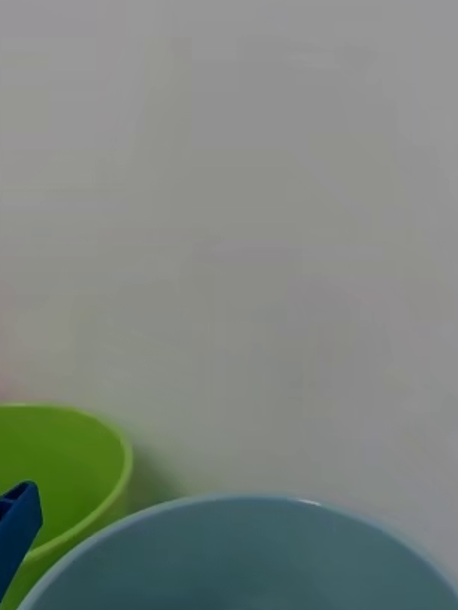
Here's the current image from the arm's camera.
> I want to know how far the spot at (423, 299) is from the camera. I need it in mm. Format: JSON
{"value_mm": 253}
> Quick one: the spot at (442, 23) or the spot at (81, 139), which is farther out from the camera? Format: JSON
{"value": "spot at (81, 139)"}
> What depth does the camera see the spot at (365, 255) at in mm? Format: JSON
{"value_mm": 263}
> Estimate how far from the lens the spot at (280, 125) is. I need it in mm. Format: JSON
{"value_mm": 270}
> Looking at this photo, what's the depth of the spot at (211, 78) in mm? Format: JSON
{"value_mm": 284}
> Please determine how far apart the spot at (423, 299) and the spot at (280, 125) are. I need it in mm. Format: JSON
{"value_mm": 102}
> depth of the spot at (124, 415)
I need it in mm. Format: JSON
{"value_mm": 370}
> Please give distance of the spot at (81, 139) from the spot at (442, 23). I need it in mm. Format: JSON
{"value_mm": 199}
